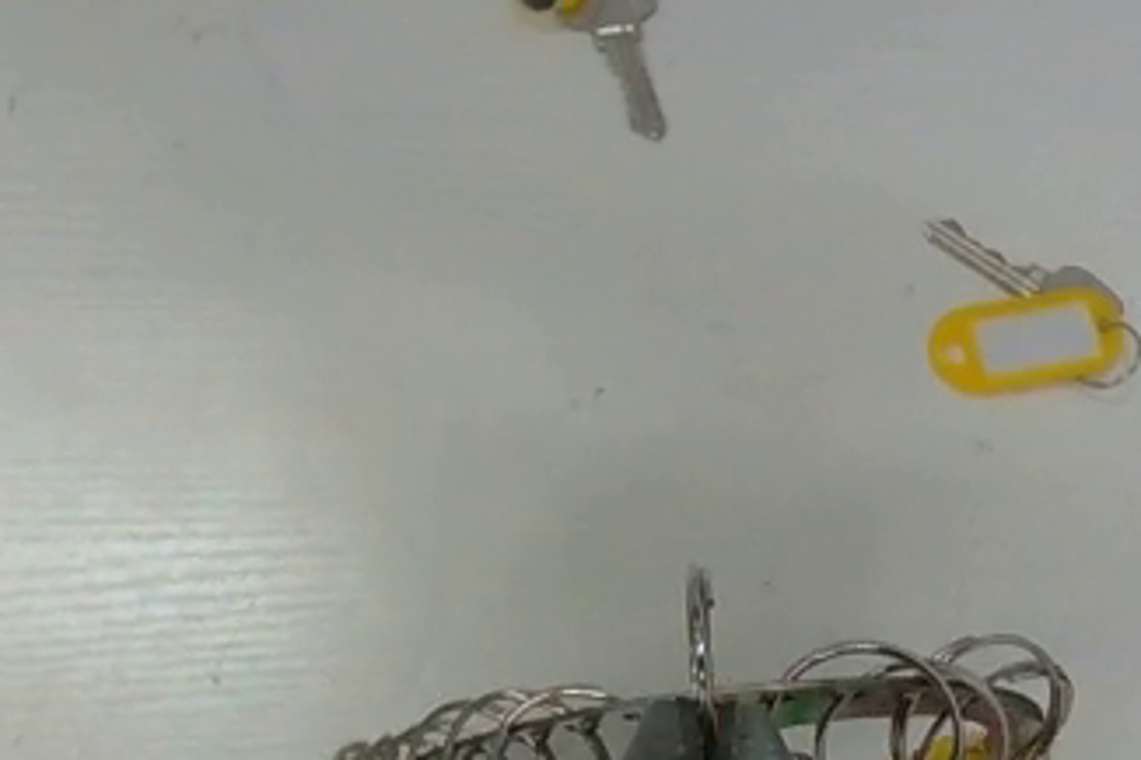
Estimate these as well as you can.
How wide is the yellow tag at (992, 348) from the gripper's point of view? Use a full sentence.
A grasp on the yellow tag at (992, 348) requires a jaw opening of about 2.3 centimetres.
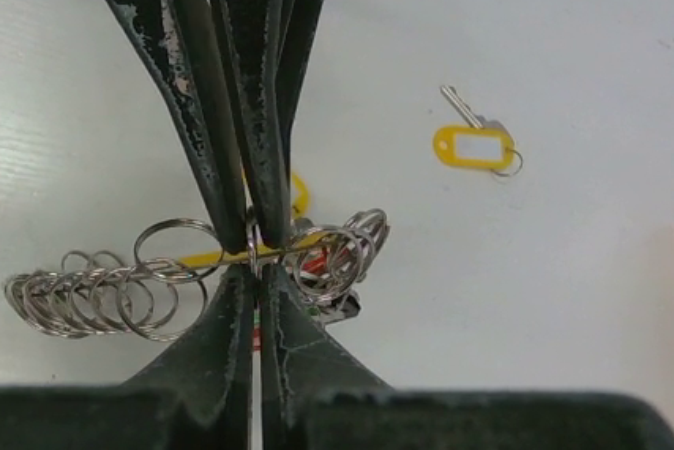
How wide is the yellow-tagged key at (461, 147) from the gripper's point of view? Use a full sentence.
A grasp on the yellow-tagged key at (461, 147) requires a jaw opening of about 2.2 centimetres.
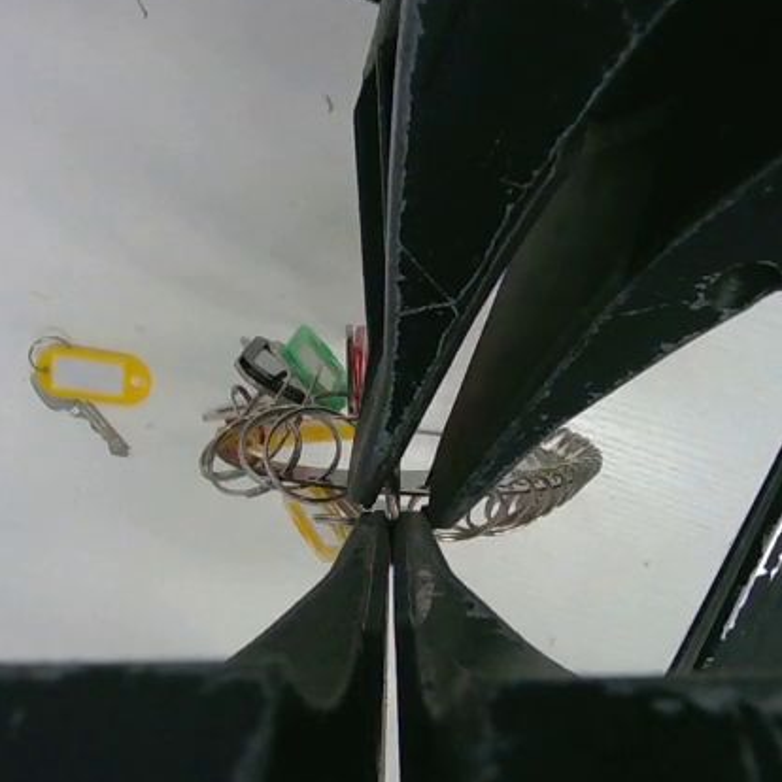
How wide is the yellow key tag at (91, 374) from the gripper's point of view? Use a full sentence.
A grasp on the yellow key tag at (91, 374) requires a jaw opening of about 2.2 centimetres.
